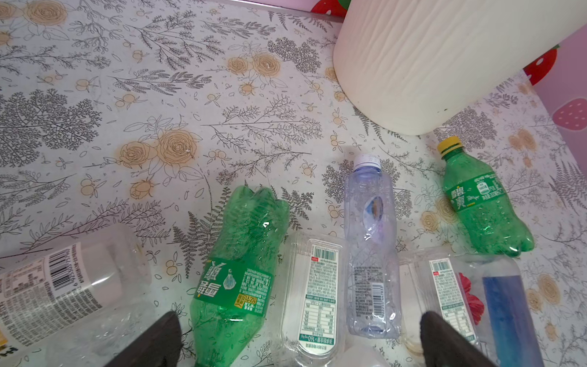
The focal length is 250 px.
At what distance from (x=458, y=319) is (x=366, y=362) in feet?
0.339

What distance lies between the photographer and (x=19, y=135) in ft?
0.819

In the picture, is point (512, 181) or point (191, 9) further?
point (512, 181)

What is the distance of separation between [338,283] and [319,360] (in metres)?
0.055

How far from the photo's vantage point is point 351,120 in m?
0.364

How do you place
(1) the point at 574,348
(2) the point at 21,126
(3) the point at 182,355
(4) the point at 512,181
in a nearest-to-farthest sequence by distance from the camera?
(3) the point at 182,355 → (2) the point at 21,126 → (1) the point at 574,348 → (4) the point at 512,181

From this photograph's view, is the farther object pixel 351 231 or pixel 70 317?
pixel 351 231

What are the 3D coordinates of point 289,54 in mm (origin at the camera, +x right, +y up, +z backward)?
(-5, 184, -379)

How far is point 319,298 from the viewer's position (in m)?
0.202

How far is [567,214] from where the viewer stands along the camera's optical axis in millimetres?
411

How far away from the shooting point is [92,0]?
32.7cm

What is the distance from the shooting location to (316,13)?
0.456 meters

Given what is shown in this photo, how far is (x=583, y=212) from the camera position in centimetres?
42.3

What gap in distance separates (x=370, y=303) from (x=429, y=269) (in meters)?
0.072

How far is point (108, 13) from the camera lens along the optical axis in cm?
32.6

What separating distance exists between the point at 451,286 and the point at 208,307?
0.741 feet

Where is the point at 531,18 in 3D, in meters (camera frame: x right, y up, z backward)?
(0.204, 0.132, -0.204)

